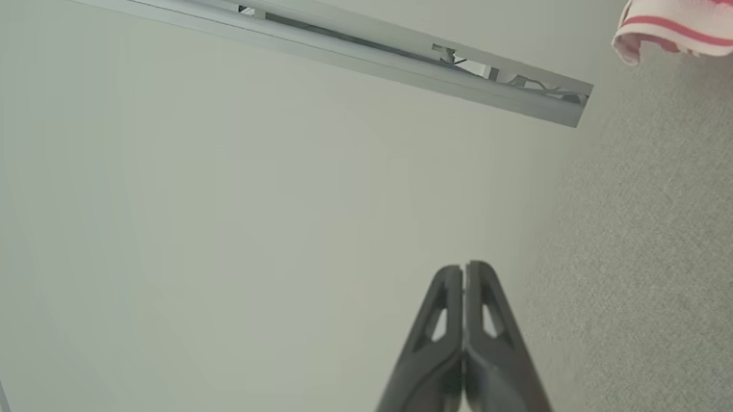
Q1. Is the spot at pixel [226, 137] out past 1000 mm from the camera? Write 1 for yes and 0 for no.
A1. 0

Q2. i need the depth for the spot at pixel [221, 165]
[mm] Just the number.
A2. 818

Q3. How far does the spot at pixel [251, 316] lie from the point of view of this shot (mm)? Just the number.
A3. 943

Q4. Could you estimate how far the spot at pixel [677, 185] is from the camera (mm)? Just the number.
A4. 229

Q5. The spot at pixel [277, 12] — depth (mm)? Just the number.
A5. 723

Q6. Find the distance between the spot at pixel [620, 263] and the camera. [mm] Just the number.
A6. 266

